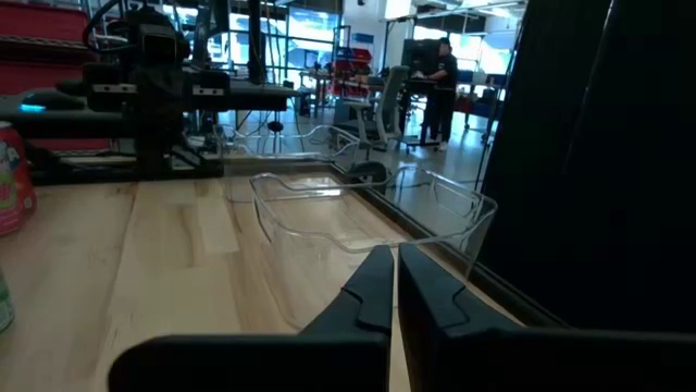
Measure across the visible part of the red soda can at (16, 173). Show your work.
True size ≈ 12.4 cm
Endpoints: (4, 122), (26, 214)
Size in pixels = √((26 - 4)² + (214 - 122)²) = 95 px
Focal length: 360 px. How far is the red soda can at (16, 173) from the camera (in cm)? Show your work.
Depth = focal length · true size / size in pixels = 360 · 12.4 / 95 = 47.0 cm
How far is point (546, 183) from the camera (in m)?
1.455
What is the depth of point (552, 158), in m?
1.419
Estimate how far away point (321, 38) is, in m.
4.615
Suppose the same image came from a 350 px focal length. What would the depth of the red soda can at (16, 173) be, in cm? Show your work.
Depth = focal length · true size / size in pixels = 350 · 12.4 / 95 = 45.7 cm
